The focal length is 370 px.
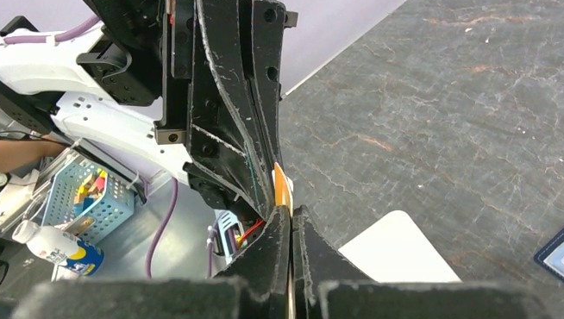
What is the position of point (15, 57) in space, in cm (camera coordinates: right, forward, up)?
(-28.3, 40.7, 10.8)

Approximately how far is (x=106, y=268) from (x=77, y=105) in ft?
1.315

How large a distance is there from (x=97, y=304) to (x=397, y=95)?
0.587 m

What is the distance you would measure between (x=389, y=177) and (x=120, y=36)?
354 mm

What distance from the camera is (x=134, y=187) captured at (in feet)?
2.793

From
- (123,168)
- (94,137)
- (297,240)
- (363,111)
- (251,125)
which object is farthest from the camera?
(123,168)

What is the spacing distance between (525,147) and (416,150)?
12.7 centimetres

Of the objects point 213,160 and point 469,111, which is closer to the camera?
point 213,160

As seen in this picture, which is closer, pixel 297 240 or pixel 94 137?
pixel 297 240

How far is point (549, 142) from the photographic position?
0.396m

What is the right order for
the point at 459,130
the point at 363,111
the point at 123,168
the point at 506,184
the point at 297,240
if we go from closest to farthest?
the point at 297,240, the point at 506,184, the point at 459,130, the point at 363,111, the point at 123,168

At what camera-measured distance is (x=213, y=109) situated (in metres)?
0.226

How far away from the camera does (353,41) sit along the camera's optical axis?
0.755 metres

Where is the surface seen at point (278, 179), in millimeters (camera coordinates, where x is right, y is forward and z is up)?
(-2, 193, -11)

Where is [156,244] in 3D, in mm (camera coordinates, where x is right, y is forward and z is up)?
(-232, 695, -158)

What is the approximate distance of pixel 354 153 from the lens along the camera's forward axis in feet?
1.823

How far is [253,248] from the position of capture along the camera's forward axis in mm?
98

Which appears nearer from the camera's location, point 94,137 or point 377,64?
point 94,137

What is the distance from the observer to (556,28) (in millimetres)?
480

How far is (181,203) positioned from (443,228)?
50.9cm

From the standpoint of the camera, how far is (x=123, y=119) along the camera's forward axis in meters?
0.496

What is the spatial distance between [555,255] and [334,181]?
28.5 cm

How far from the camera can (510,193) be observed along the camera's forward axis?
38.9cm
